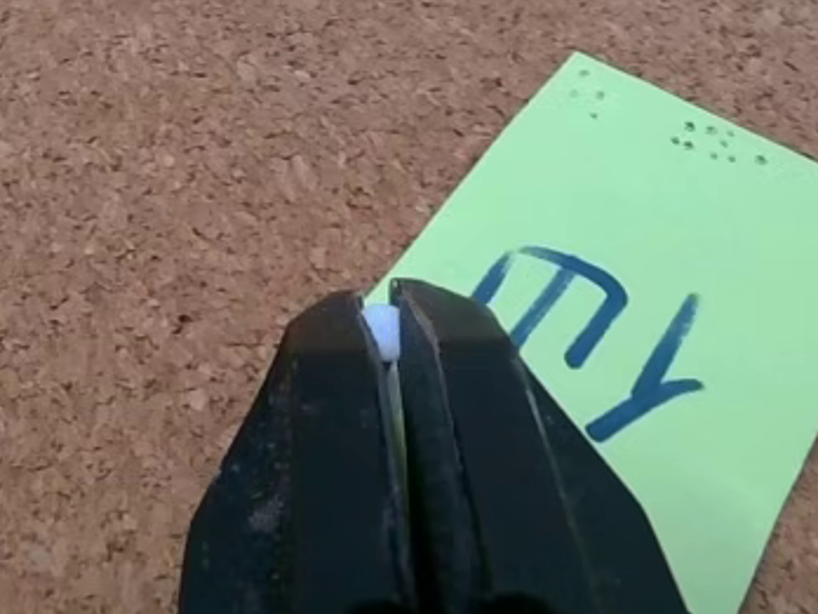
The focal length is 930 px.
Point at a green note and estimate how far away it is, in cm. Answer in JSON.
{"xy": [682, 274], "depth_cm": 11.7}
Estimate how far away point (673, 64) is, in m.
0.139
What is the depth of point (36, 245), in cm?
12.0
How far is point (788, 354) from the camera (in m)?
0.111
